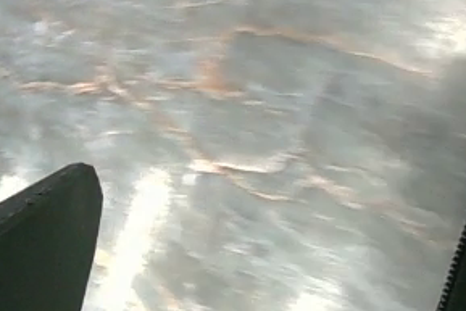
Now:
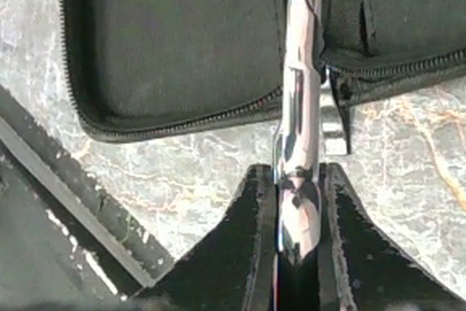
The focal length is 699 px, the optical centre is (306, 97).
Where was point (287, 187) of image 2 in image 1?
moved
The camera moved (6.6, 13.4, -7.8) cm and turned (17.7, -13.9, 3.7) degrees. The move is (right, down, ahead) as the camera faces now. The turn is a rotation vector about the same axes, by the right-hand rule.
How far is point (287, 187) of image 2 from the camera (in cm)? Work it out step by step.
Same point in image 1: it moved, so can't triangulate
Depth by eye ≈ 12.2 cm
